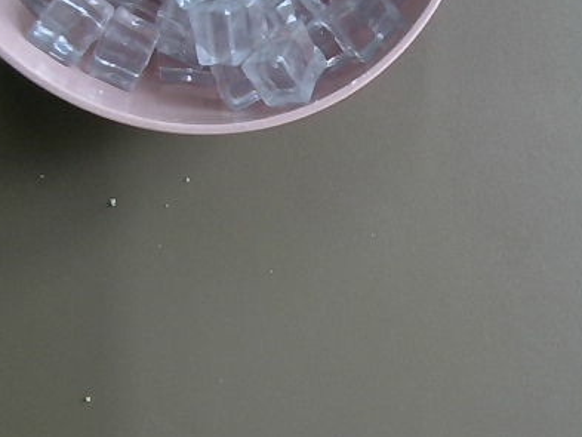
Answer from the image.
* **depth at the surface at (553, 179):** 348 mm
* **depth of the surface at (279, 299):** 351 mm
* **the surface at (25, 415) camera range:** 354 mm
